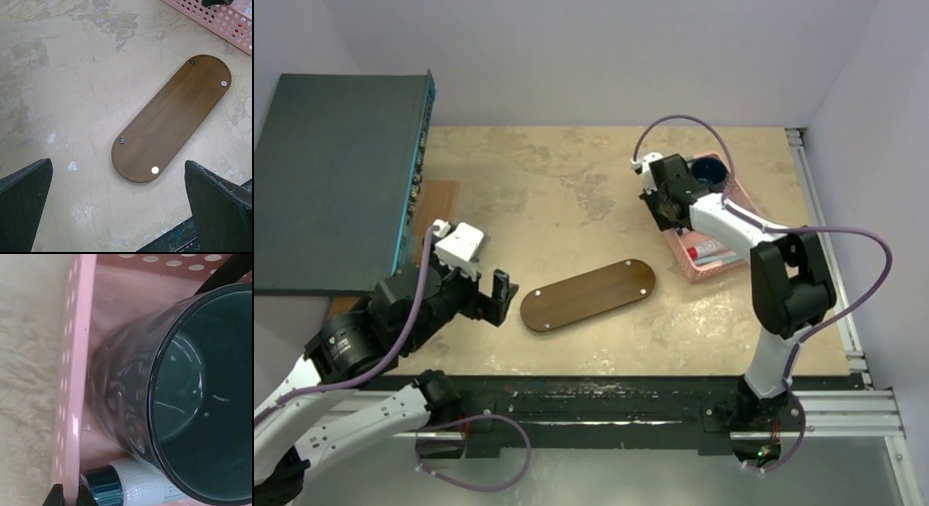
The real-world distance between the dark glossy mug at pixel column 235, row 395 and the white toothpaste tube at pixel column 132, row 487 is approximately 7.6 cm.
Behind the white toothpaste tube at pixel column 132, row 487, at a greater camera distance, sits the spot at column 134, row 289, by 3.7 cm.
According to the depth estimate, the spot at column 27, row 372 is 19.4 cm from the camera.
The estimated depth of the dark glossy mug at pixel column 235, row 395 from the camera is 19.2 cm.
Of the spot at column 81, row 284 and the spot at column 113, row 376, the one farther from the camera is the spot at column 113, row 376.
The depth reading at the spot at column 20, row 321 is 19.2 cm.
